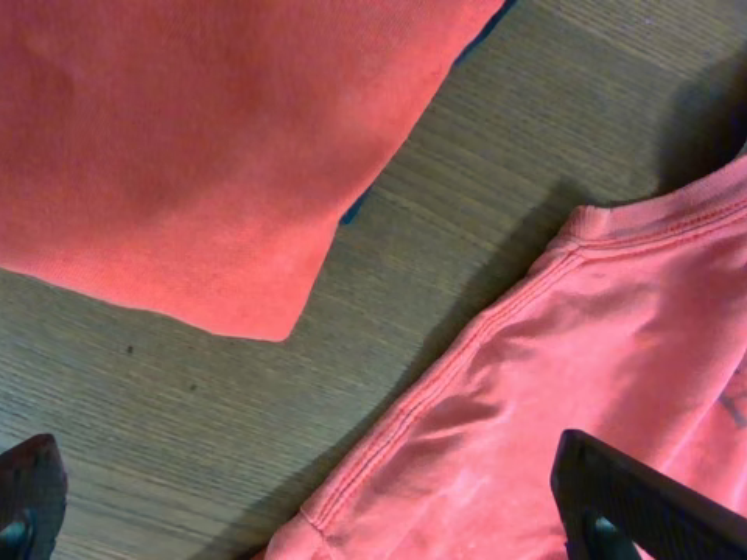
gripper to the red fabric @ x=133, y=145: go left or go right?
a) right
b) left
b
What's the depth of the red fabric @ x=133, y=145 in this frame?
a) 0.254 m
b) 0.124 m
b
Measured only along the gripper's pointing direction, how far away from the fingertips is the T-shirt @ x=641, y=347?
a) 0.060 m
b) 0.118 m
c) 0.457 m
d) 0.232 m
b
The T-shirt @ x=641, y=347, left or right of the fingertips, and how much?
a) 0.148 m left
b) 0.148 m right
b
